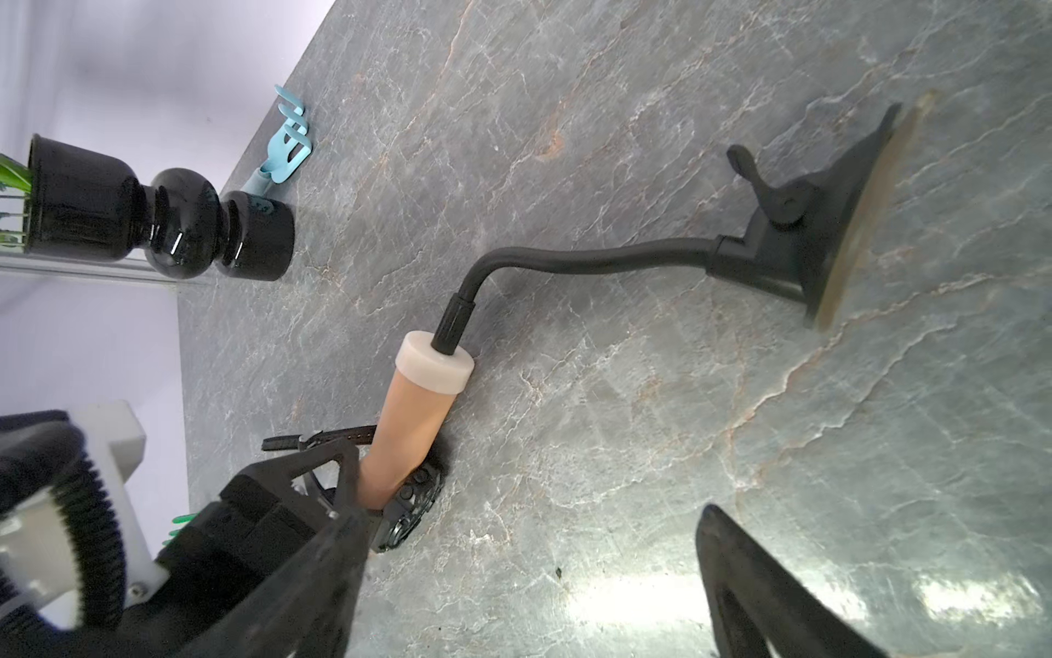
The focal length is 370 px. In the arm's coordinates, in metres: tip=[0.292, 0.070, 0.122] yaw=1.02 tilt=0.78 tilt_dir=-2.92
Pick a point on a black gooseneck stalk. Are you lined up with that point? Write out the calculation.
Black gooseneck stalk: pixel (598, 259)
Spot straight below the gripper: (656, 441)
Offset right in the image ≈ -0.025 m
Offset up in the image ≈ 0.087 m
Image right, in the arm's axes = (cos(yaw), sin(yaw)) = (cos(1.02), sin(1.02)) = (0.523, 0.852)
Image up, in the arm's axes = (-sin(yaw), cos(yaw)) = (-0.852, 0.523)
Move = offset right × image right + offset up × image up = -0.025 × (0.523, 0.852) + 0.087 × (-0.852, 0.523) = (-0.087, 0.024) m
Target = tip + move = (0.292, 0.070) + (-0.087, 0.024) = (0.205, 0.094) m
Length of the move = √((-0.087)² + 0.024²) = 0.090 m
Lined up (within 0.02 m)? 0.090 ≥ 0.02, so no
